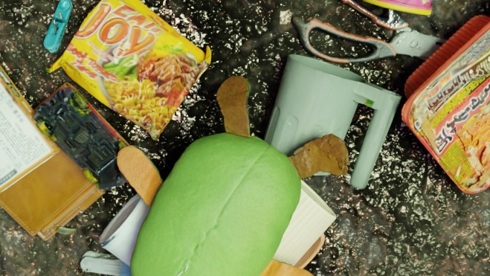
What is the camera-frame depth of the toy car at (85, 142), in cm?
65.1
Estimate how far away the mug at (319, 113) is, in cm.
68.6
